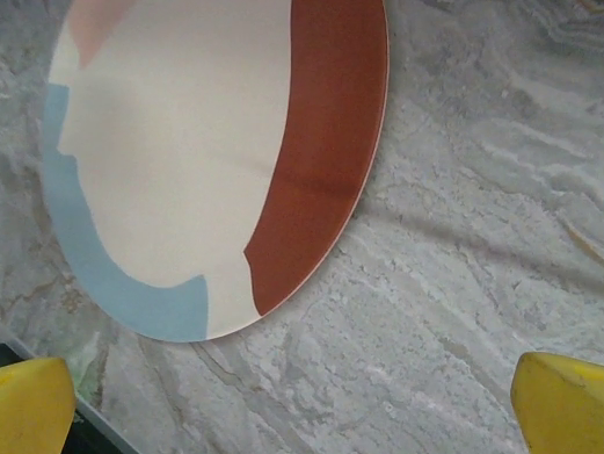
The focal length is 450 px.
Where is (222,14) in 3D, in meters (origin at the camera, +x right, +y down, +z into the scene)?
(-0.042, -0.112, 0.232)

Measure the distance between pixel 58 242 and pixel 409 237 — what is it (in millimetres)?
249

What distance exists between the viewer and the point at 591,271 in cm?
14.8

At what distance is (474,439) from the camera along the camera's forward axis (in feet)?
0.544

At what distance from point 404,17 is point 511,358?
136 millimetres

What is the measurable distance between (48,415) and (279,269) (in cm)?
12.7

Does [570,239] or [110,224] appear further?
[110,224]

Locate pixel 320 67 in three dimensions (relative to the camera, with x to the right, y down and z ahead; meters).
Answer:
(0.008, -0.070, 0.197)

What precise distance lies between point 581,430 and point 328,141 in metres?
0.140

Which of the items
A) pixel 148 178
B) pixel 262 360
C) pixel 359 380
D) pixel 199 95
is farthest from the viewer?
pixel 148 178

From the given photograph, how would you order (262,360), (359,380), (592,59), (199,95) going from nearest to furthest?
1. (592,59)
2. (359,380)
3. (262,360)
4. (199,95)

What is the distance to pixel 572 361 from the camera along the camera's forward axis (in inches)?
3.45

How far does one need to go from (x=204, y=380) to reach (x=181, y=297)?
0.044 m

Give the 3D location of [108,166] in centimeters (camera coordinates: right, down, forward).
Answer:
(-12.2, -3.8, 27.9)

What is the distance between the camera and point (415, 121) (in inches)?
7.05

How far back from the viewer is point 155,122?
0.844ft

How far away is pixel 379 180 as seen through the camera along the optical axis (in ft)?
0.612

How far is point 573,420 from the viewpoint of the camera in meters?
0.079

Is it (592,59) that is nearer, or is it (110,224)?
(592,59)

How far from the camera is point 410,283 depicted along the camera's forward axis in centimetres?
17.9

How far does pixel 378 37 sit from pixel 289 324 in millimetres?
129

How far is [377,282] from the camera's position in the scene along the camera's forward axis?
0.187 metres

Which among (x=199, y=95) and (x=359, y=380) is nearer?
(x=359, y=380)
